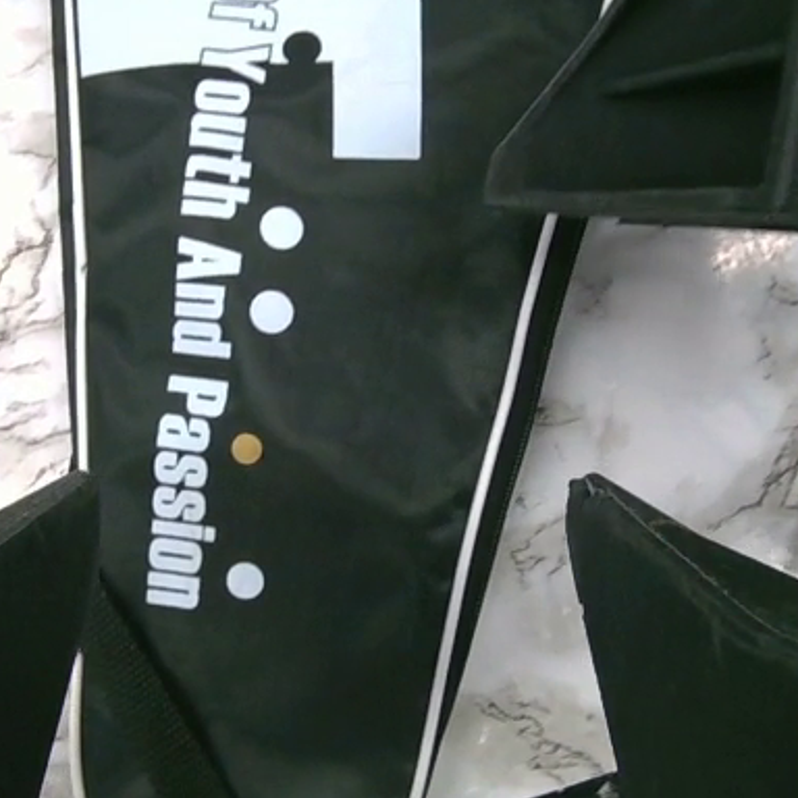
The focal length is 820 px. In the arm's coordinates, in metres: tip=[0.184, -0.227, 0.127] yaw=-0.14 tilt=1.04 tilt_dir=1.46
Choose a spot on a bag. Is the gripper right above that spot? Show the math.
Bag: at (302, 404)
Spot straight below the gripper: (361, 505)
Offset right in the image: about -0.016 m
Offset up in the image: about 0.028 m
Image right, in the arm's axes = (cos(yaw), sin(yaw)) = (cos(-0.14), sin(-0.14)) = (0.990, -0.140)
Image up, in the arm's axes = (-sin(yaw), cos(yaw)) = (0.140, 0.990)
Move = offset right * image right + offset up * image up = -0.016 * (0.990, -0.140) + 0.028 * (0.140, 0.990) = (-0.012, 0.030) m
New position = tip + move = (0.184, -0.227) + (-0.012, 0.030) = (0.172, -0.197) m
Length of the move = sqrt((-0.012)^2 + 0.030^2) = 0.032 m
Lined up (within 0.02 m)? 0.032 >= 0.02, so no
